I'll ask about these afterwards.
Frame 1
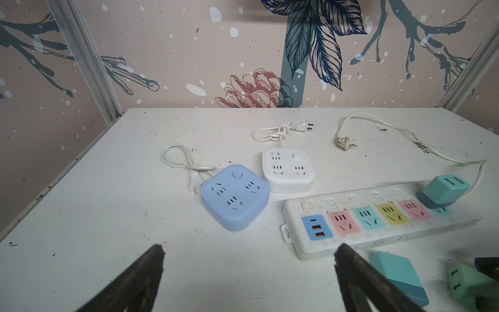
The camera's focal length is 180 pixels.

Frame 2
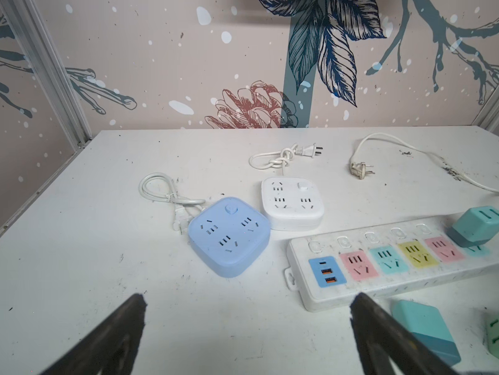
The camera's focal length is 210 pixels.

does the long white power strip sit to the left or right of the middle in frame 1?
Right
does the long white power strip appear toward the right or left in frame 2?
Right
